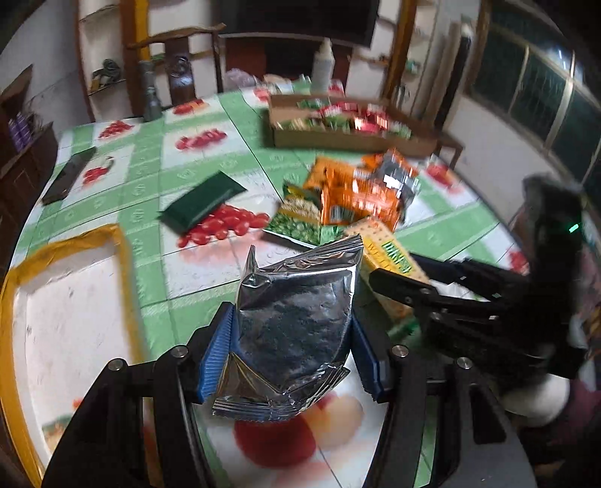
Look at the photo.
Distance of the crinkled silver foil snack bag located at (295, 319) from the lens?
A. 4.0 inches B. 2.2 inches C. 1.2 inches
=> A
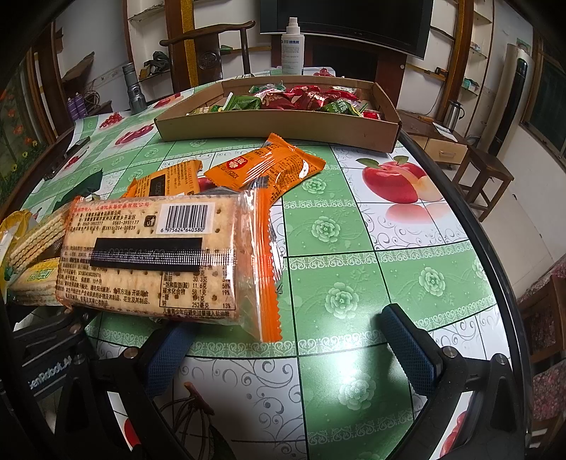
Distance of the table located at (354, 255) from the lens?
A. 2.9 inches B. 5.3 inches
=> B
